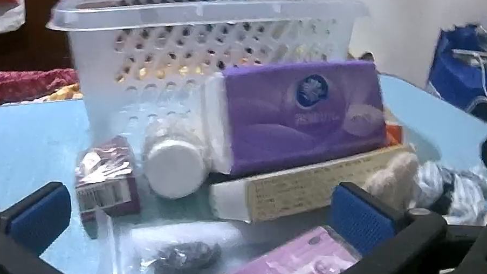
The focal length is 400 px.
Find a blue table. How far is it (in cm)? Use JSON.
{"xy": [11, 149], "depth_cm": 35.4}
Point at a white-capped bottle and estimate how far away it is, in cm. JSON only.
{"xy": [176, 159], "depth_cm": 26.1}
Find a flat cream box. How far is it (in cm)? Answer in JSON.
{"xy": [308, 186], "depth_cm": 21.0}
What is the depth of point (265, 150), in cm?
24.1
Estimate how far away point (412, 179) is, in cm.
20.3
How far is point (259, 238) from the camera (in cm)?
23.2
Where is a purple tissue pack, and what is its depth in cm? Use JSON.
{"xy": [302, 121], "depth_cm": 25.0}
